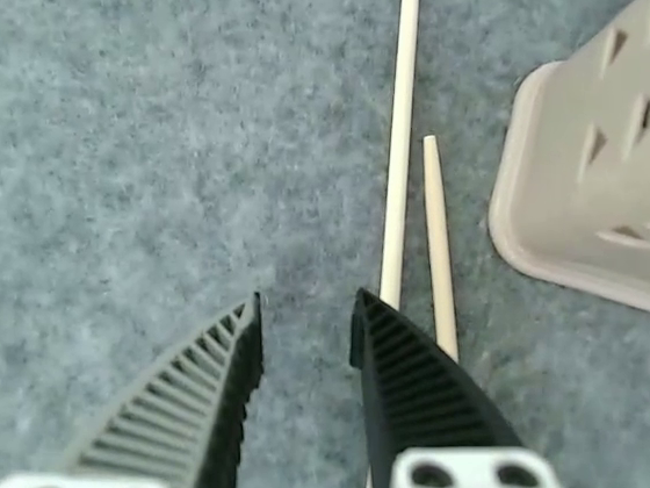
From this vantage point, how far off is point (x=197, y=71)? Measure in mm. around 165 millimeters
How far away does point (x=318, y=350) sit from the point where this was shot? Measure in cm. around 15.9 centimeters
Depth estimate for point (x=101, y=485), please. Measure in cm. around 7.2 centimeters
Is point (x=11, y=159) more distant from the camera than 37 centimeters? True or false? false
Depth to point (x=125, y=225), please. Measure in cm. around 15.7 centimeters
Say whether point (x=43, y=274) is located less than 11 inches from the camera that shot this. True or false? true
